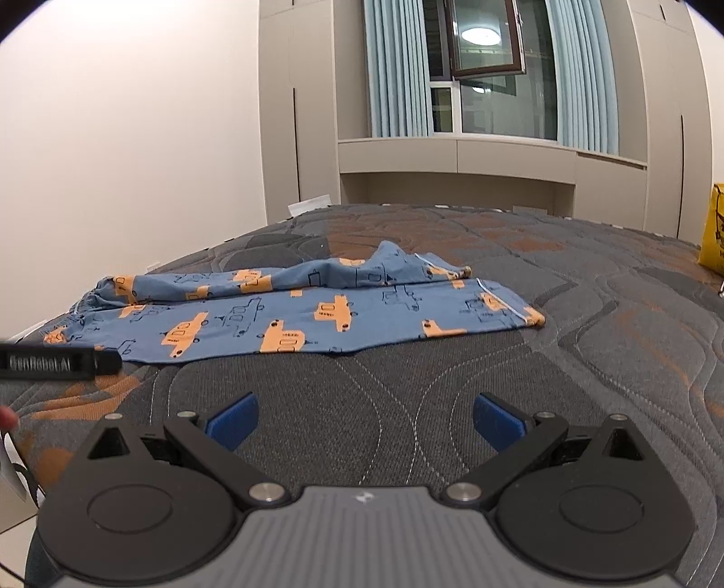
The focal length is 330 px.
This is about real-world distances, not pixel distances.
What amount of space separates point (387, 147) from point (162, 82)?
1320mm

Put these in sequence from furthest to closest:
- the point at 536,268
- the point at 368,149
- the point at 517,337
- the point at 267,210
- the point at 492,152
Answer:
the point at 267,210 → the point at 368,149 → the point at 492,152 → the point at 536,268 → the point at 517,337

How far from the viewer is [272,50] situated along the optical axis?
1.668 metres

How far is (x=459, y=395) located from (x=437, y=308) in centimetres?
14.4

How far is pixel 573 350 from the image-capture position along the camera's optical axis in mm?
298

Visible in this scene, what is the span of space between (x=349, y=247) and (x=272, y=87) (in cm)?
183.0

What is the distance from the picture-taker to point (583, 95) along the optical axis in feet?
5.059

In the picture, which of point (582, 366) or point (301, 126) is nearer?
point (582, 366)

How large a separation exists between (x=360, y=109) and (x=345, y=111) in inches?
9.95

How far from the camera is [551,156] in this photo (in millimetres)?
1480

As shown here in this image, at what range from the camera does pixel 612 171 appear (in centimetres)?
137.3

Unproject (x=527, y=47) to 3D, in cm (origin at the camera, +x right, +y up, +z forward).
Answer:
(130.5, 215.5, 181.9)

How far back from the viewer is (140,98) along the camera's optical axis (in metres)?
1.083

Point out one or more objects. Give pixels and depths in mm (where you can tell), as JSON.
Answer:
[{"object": "mattress", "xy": [588, 362], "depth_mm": 276}, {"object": "yellow bag", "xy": [713, 235]}]

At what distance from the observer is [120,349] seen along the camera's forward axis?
313 mm

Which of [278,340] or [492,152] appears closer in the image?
[278,340]

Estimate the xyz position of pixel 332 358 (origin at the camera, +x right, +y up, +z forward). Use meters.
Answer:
(-0.030, -0.040, 0.303)

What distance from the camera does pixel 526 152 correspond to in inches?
59.89
